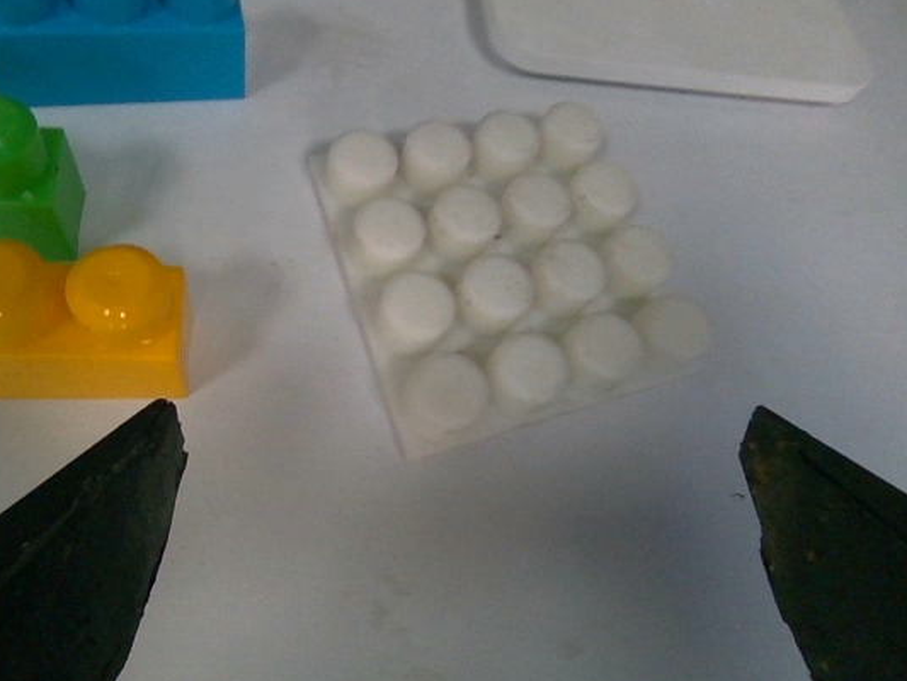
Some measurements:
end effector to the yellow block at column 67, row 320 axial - 8 cm
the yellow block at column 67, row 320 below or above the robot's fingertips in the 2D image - above
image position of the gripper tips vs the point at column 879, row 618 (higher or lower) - higher
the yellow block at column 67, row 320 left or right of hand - left
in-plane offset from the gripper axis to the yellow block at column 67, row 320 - 10 cm to the left; 3 cm down
